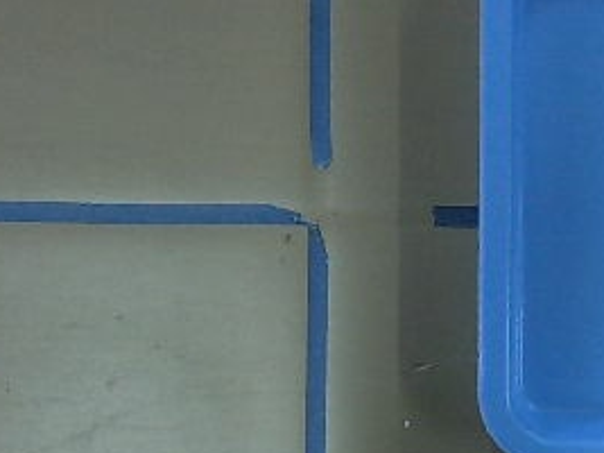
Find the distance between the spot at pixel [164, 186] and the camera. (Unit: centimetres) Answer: 51.9 cm.
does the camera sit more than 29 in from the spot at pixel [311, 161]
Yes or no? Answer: No.
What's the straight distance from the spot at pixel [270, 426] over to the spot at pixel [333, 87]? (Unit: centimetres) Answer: 16.9 cm.
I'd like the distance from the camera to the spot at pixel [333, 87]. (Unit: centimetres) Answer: 51.4 cm.
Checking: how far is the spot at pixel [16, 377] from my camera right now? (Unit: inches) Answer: 20.5 in.
